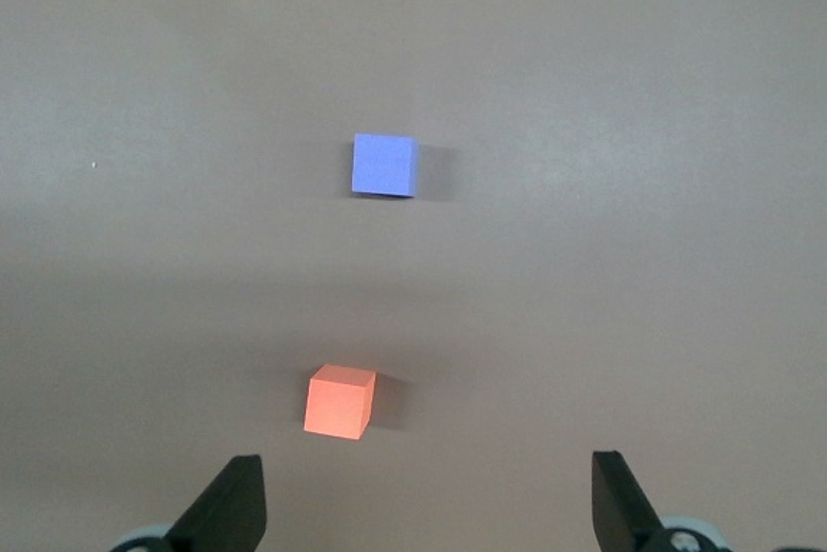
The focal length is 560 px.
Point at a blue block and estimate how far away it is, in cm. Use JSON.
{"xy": [383, 159], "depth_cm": 57.9}
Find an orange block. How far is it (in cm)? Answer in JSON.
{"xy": [341, 390], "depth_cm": 60.6}
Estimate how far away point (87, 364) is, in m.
0.68
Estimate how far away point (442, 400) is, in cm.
66.4
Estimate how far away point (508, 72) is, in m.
0.62
